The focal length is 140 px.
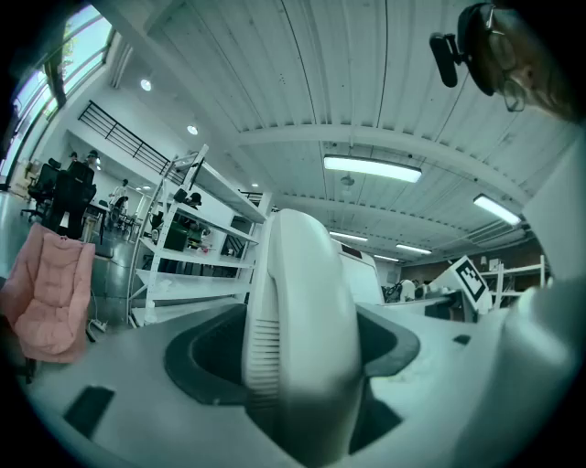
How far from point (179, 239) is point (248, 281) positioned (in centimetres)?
189.9

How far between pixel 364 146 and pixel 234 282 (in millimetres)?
2919

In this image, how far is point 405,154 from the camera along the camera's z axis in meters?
1.366

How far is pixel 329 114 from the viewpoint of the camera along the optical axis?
1.273m

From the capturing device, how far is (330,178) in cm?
243.3

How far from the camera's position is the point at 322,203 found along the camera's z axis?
326.4cm

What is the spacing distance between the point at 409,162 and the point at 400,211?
1507mm

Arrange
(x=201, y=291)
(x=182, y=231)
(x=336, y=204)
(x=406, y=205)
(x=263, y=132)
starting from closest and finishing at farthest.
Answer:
1. (x=182, y=231)
2. (x=201, y=291)
3. (x=263, y=132)
4. (x=406, y=205)
5. (x=336, y=204)

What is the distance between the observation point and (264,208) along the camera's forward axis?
3.014 meters

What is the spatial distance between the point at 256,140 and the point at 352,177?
167.3cm

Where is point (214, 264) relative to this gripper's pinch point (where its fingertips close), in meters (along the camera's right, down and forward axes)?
(-0.889, 0.286, 1.272)

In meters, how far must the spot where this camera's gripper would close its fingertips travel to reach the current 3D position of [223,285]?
2.170

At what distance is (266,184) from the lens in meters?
2.869

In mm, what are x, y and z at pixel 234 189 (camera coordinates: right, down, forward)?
(-692, -515, 1484)

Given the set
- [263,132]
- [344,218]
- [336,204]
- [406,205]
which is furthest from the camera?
[344,218]

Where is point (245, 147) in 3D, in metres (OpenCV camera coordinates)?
(-0.822, -1.463, 2.035)

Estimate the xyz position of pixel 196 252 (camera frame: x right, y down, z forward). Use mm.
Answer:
(-1168, 224, 1435)

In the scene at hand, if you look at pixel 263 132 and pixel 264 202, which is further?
pixel 264 202

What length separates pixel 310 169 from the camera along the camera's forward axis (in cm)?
235.5

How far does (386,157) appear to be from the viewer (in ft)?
5.049

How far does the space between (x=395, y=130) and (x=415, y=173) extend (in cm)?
53.9

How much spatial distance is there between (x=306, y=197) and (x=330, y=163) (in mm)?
1839

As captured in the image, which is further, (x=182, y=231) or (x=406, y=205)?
(x=406, y=205)

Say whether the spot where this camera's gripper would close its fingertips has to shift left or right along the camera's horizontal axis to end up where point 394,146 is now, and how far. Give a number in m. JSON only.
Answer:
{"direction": "right", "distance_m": 1.082}

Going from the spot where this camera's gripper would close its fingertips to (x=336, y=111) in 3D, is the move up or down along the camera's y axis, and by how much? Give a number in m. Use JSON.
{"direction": "up", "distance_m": 1.419}

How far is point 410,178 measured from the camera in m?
1.298

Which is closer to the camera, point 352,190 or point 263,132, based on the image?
point 263,132
